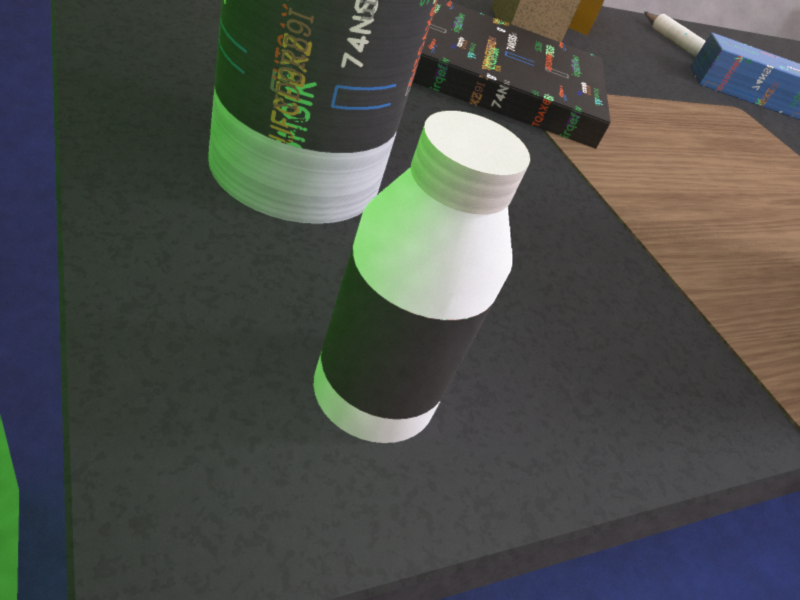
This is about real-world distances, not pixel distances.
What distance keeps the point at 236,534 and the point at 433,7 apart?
213mm

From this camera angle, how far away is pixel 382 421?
0.221 metres

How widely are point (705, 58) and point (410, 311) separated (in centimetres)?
57.3

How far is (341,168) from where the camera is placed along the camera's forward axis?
28.9 centimetres

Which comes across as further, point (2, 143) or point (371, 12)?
point (2, 143)

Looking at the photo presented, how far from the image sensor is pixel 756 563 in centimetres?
132.0

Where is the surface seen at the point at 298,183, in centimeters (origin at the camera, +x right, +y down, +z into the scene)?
(-4.6, -5.2, 28.9)

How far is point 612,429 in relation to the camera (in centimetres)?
26.7

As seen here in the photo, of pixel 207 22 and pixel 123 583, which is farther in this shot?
pixel 207 22

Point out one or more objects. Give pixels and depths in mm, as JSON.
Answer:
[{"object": "bottle", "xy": [420, 279], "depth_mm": 178}, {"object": "marker", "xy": [675, 32], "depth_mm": 683}]

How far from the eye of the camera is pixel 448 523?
0.216 metres

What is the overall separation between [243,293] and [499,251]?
0.122 m

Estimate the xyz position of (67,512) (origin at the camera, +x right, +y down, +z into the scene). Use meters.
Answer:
(-0.096, 0.061, 0.186)

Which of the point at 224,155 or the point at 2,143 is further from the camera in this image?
the point at 2,143

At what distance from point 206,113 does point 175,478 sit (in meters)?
0.218

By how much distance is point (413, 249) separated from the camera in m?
0.176

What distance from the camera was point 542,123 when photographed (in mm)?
443

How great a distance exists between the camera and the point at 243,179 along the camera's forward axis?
0.967ft
